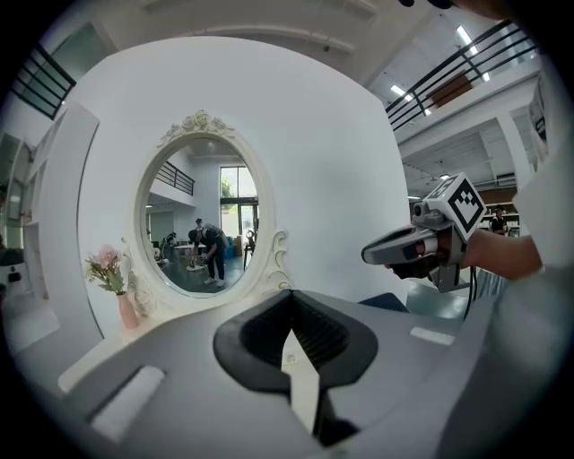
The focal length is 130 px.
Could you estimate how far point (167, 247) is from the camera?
391mm

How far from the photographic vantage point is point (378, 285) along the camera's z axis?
1.812ft

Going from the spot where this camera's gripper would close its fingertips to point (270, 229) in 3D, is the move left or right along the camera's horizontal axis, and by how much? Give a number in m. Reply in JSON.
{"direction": "left", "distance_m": 0.063}

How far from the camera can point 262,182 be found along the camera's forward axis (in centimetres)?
40.5

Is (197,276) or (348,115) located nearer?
(197,276)

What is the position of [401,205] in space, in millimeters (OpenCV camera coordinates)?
(602, -121, 594)

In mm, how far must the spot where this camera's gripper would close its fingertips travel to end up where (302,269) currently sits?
379

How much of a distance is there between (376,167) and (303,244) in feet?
1.696

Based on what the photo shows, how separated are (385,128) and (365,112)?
0.157 metres

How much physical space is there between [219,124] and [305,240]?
50.5cm

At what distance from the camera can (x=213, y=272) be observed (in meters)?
0.417

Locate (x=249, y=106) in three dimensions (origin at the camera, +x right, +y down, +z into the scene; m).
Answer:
(-0.157, -0.498, 0.427)

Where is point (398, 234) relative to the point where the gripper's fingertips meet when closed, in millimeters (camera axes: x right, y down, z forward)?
(177, -43, 80)

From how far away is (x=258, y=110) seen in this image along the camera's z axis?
43.5cm

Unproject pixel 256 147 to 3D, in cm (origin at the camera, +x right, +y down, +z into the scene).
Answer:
(-11.3, -29.1, 43.7)

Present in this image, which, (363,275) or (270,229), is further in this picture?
(363,275)

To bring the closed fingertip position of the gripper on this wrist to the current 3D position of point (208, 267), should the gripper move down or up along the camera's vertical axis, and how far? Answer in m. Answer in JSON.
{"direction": "down", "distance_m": 0.082}

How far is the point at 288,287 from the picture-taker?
0.430 m

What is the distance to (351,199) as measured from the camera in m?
0.517

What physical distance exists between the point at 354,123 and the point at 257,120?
47.0 cm

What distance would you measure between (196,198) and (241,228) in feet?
0.652

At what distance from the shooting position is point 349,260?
51.5 centimetres

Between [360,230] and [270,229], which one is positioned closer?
[270,229]

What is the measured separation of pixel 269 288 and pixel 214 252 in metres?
0.220

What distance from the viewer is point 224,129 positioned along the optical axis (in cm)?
36.8
